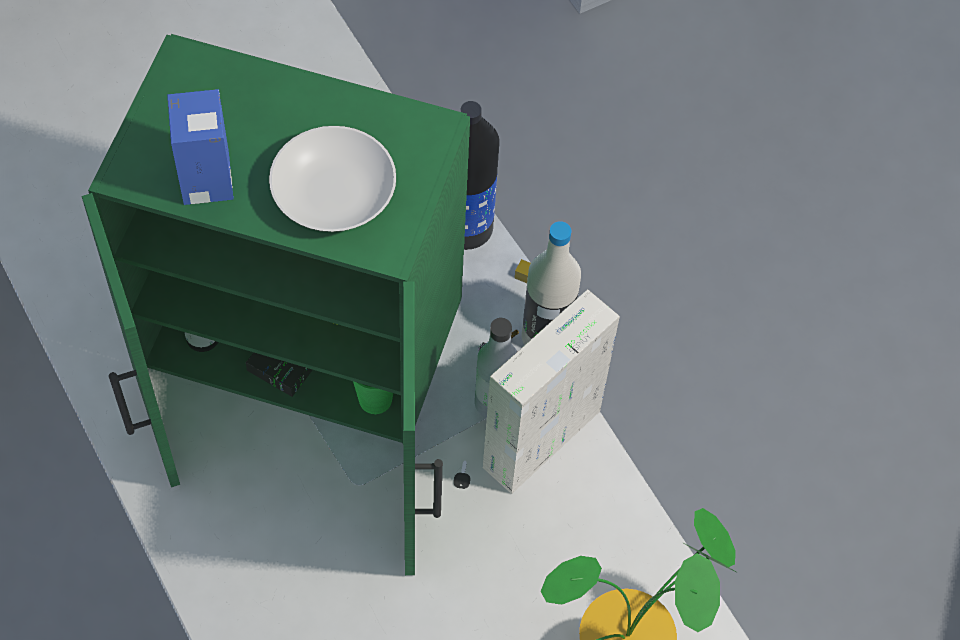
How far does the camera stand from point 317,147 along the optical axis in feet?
7.41

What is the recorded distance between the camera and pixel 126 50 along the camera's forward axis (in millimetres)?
2938

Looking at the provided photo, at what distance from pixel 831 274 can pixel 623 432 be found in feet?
1.84

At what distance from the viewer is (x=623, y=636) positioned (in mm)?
2332

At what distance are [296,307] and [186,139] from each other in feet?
1.05

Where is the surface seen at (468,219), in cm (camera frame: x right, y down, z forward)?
(-1.8, -15.3, 269.1)

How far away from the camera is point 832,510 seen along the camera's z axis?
328.8 centimetres

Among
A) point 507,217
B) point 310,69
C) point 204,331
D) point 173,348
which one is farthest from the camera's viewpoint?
point 507,217

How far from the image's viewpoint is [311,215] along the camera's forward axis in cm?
222.0

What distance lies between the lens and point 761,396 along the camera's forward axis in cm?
340.0

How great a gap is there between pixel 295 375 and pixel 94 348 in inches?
12.46

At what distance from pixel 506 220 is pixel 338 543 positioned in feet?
3.95

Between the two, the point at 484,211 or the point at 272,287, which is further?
the point at 484,211

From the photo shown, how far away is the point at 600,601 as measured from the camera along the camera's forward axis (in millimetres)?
2368

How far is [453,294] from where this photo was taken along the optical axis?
2.62 metres

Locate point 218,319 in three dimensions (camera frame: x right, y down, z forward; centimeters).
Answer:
(-37.1, -0.1, 250.4)

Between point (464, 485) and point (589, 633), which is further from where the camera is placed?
point (464, 485)
